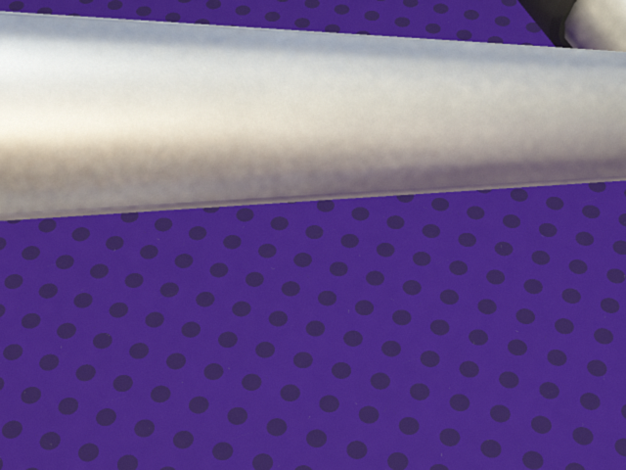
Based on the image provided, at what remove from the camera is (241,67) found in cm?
29.9

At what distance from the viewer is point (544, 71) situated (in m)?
0.385

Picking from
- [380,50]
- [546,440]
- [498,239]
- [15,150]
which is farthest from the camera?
[498,239]

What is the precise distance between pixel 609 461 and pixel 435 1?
86.8cm

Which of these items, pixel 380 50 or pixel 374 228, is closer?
pixel 380 50

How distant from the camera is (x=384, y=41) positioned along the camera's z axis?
0.347m

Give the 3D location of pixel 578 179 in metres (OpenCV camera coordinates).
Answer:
(0.093, -0.019, 0.420)

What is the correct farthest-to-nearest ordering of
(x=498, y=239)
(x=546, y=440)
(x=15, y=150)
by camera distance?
(x=498, y=239)
(x=546, y=440)
(x=15, y=150)

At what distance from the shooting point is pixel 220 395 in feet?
4.947

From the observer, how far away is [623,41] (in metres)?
0.495

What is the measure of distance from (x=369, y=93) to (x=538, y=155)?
82mm

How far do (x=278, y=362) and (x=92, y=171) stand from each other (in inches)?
50.35

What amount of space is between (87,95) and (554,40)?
0.314 metres

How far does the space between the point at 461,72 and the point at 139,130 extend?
0.119 m

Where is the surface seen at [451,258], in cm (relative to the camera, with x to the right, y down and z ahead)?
(19.0, 3.2, 164.4)

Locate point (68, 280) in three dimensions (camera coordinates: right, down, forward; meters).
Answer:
(-0.332, 0.062, 1.624)

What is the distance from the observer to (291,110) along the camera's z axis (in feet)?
1.007

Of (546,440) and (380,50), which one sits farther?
(546,440)

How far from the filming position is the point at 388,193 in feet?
1.181

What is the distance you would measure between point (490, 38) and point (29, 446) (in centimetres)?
97.3

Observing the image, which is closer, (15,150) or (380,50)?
(15,150)

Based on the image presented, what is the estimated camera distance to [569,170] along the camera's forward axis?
1.330ft

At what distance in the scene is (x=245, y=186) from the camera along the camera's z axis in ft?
1.014
